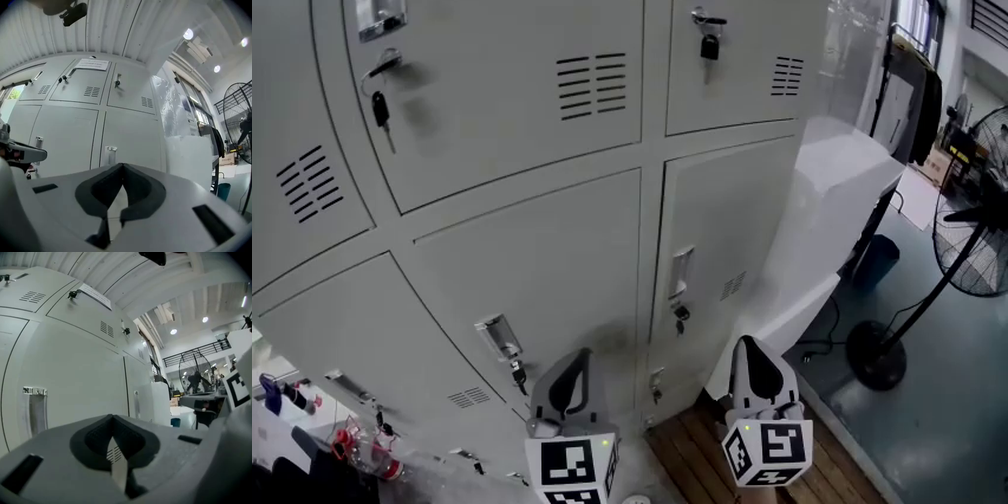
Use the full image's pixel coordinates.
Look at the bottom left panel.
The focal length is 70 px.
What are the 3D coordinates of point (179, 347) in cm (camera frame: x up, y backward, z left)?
(210.5, -456.8, -377.9)

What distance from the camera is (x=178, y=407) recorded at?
10.048 ft

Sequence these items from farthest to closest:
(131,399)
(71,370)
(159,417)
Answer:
(159,417) > (131,399) > (71,370)

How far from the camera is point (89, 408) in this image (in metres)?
0.147

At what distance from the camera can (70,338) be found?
137mm

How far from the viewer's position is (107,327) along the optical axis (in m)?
0.266

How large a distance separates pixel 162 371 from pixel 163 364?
1.667 feet

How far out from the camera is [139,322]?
3.297m

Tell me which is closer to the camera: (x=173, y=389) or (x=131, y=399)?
(x=131, y=399)

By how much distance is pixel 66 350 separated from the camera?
0.125 m

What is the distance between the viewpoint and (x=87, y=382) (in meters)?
0.157

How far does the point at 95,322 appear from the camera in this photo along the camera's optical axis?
21.4 cm

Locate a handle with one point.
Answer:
(36, 410)

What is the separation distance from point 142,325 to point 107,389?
4366 millimetres

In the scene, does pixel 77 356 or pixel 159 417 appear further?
pixel 159 417

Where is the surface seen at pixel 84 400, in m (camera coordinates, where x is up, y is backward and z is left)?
(-0.049, -0.141, 0.089)

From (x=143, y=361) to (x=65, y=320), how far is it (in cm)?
45.8

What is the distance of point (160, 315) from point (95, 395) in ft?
17.632
